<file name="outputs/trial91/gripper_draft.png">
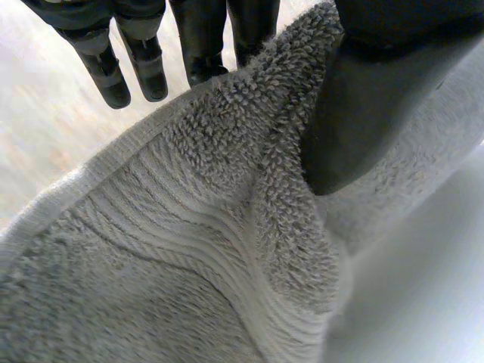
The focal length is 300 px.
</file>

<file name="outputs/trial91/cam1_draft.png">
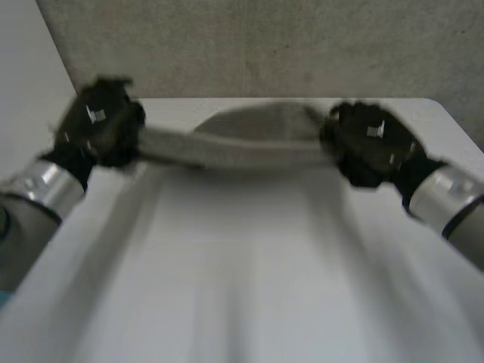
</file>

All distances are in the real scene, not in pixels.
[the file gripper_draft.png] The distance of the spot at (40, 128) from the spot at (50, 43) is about 178 mm.
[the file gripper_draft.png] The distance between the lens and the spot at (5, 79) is 560 mm.
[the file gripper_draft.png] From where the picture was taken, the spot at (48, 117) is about 579 mm away.
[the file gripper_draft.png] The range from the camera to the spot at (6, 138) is 550 mm.
